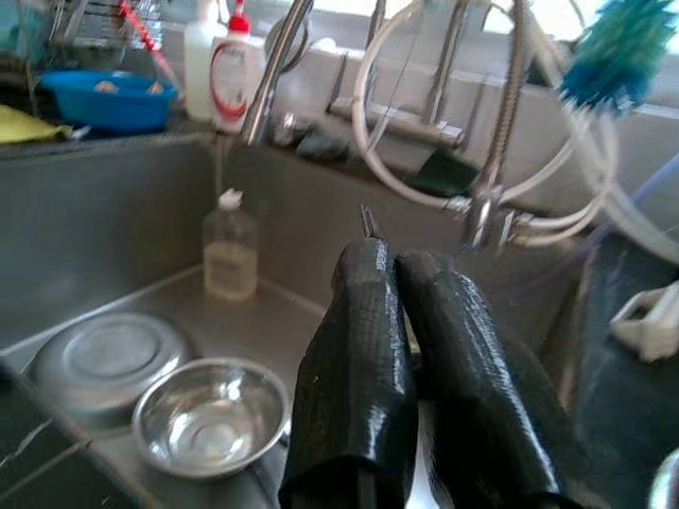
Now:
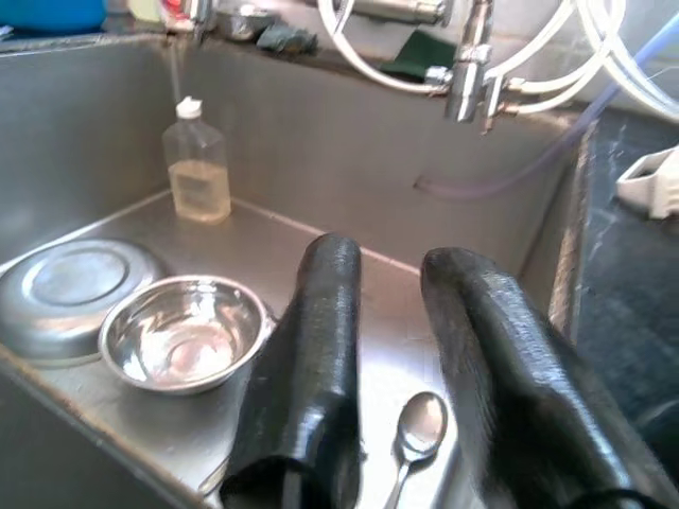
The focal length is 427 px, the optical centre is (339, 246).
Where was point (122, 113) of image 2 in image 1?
[169, 199]
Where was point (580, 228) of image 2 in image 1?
[578, 364]
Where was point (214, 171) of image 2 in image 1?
[245, 254]
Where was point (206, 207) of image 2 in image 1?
[233, 285]
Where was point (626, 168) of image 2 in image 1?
[622, 304]
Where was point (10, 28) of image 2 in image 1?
[89, 127]
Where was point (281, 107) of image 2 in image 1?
[312, 204]
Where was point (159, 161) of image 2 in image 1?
[195, 242]
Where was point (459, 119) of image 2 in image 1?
[474, 243]
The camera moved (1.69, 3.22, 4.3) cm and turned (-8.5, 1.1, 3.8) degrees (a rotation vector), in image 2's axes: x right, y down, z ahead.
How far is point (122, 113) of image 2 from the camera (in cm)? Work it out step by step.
In image 1: (169, 199)
Lens distortion: small
Corrected for the turn = (169, 199) rotated by (8.5, -1.1, -3.8) degrees = (150, 145)
Parallax in y = 145 - 113 = 32 px
Pixels from centre = 145 - 246 = -101 px
Depth = (focal length · move down - pixels from centre · move ahead) / parallax = (427 · 3.22 - (-101) · 4.3) / 32 = (1374.94 - (-434.3)) / 32 = 1809.24 / 32 = 56.5 cm
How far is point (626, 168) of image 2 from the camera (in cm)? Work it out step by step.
In image 1: (622, 304)
Lens distortion: small
Corrected for the turn = (622, 304) rotated by (8.5, -1.1, -3.8) degrees = (610, 222)
Parallax in y = 222 - 168 = 54 px
Pixels from centre = 222 - 246 = -24 px
Depth = (focal length · move down - pixels from centre · move ahead) / parallax = (427 · 3.22 - (-24) · 4.3) / 54 = (1374.94 - (-103.2)) / 54 = 1478.14 / 54 = 27.4 cm
